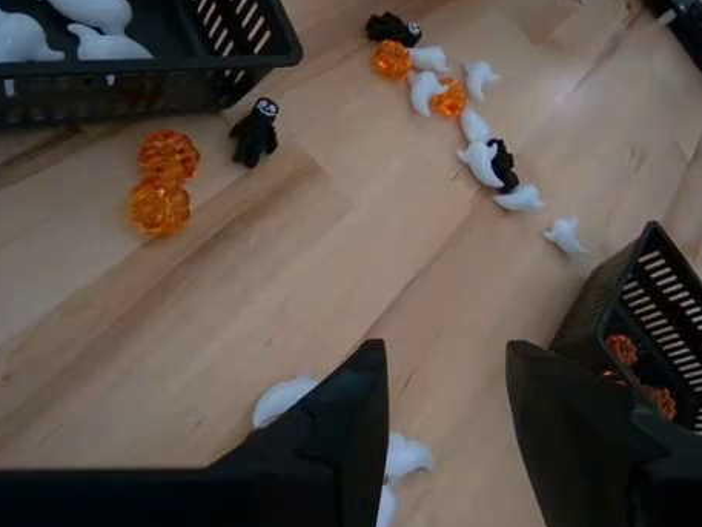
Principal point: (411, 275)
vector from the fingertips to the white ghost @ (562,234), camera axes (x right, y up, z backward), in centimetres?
9.1, 4.6, -22.1
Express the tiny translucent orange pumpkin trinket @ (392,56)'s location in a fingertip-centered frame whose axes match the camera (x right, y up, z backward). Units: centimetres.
-2.1, 15.1, -18.8
